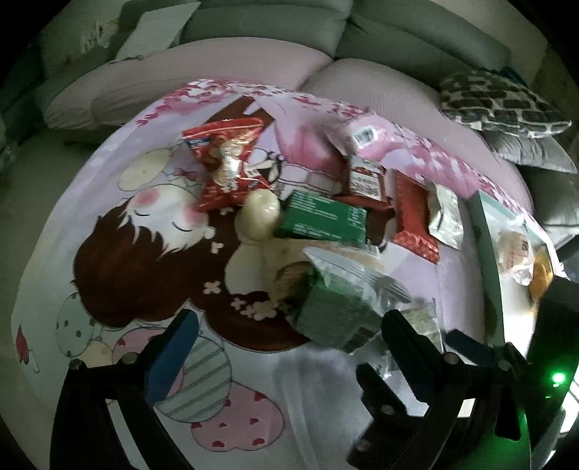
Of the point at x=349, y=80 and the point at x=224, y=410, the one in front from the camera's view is the point at x=224, y=410.
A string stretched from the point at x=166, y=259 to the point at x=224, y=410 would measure 0.129 metres.
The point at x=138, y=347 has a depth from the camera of 0.131 metres.
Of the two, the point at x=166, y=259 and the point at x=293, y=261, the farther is the point at x=166, y=259.
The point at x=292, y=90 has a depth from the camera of 0.333 metres.
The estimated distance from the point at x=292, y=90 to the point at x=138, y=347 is 0.437 metres.
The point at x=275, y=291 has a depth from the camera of 0.146 metres.
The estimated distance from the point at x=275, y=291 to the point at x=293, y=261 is 0.025 metres.
